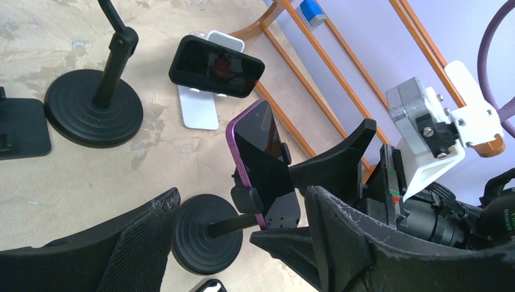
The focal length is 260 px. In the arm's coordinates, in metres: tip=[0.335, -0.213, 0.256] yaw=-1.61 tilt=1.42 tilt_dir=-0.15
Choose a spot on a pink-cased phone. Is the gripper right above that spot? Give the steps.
Pink-cased phone: at (229, 130)
Spot straight below the gripper: (135, 253)
Error right in the image ≈ 0.001 m
Error up in the image ≈ 0.060 m
Image right, in the arm's axes = (cos(yaw), sin(yaw)) = (cos(-1.61), sin(-1.61)) = (-0.039, -0.999)
Image up, in the arm's axes = (-sin(yaw), cos(yaw)) = (0.999, -0.039)
Move = error right × image right + error up × image up = 0.001 × (-0.039, -0.999) + 0.060 × (0.999, -0.039) = (0.060, -0.003) m
New position = tip + move = (0.335, -0.213) + (0.060, -0.003) = (0.395, -0.216) m
Length of the move = √(0.060² + (-0.003)²) = 0.060 m
Lined up (within 0.02 m)? 0.060 ≥ 0.02, so no
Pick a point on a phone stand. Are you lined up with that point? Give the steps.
Phone stand: at (93, 109)
Spot straight below the gripper: (135, 253)
Error right in the image ≈ -0.096 m
Error up in the image ≈ 0.159 m
Image right, in the arm's axes = (cos(yaw), sin(yaw)) = (cos(-1.61), sin(-1.61)) = (-0.039, -0.999)
Image up, in the arm's axes = (-sin(yaw), cos(yaw)) = (0.999, -0.039)
Move = error right × image right + error up × image up = -0.096 × (-0.039, -0.999) + 0.159 × (0.999, -0.039) = (0.163, 0.090) m
New position = tip + move = (0.335, -0.213) + (0.163, 0.090) = (0.498, -0.123) m
Length of the move = √(0.163² + 0.090²) = 0.186 m
Lined up (within 0.02 m)? 0.186 ≥ 0.02, so no
